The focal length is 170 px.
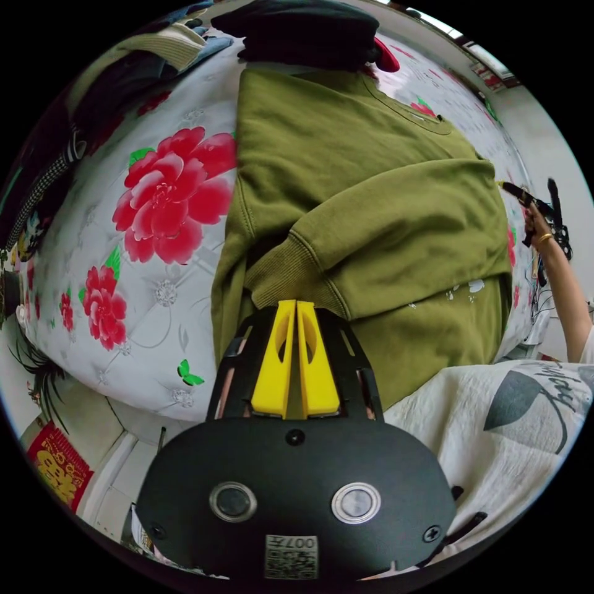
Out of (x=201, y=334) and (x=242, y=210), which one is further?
(x=201, y=334)

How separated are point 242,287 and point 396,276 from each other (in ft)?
0.56

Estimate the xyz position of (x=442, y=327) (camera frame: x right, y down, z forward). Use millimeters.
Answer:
(218, 37, 207)

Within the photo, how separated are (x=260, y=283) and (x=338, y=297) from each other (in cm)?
7.7

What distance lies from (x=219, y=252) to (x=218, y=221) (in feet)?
0.12

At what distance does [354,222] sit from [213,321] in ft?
0.55

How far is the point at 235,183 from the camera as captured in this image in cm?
15.3

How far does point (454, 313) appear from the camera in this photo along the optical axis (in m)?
0.21

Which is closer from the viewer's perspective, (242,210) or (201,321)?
(242,210)

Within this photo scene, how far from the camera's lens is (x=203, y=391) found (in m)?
0.19

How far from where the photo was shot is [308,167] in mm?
154

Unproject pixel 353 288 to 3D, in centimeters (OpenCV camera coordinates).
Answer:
(5.5, -1.4, 16.8)

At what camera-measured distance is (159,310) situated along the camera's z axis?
0.576 ft

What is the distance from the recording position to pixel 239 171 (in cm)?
14.4

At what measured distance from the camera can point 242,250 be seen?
0.486ft

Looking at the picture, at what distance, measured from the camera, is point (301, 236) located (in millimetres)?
145

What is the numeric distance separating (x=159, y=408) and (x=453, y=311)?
496 mm

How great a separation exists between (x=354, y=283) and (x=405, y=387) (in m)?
0.18

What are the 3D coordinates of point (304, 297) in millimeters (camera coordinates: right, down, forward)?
(5, -4, 168)

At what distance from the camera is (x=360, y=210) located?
14.9cm
